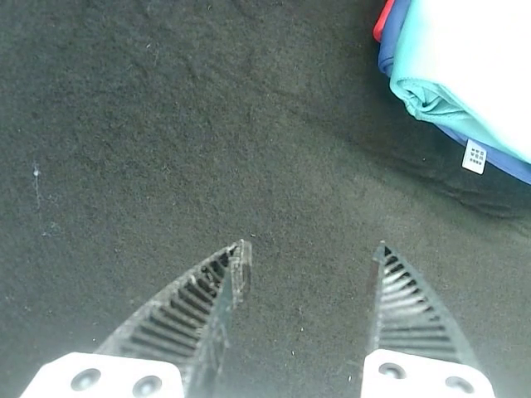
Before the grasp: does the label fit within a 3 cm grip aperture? Yes.
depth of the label About 23.4 cm from the camera.
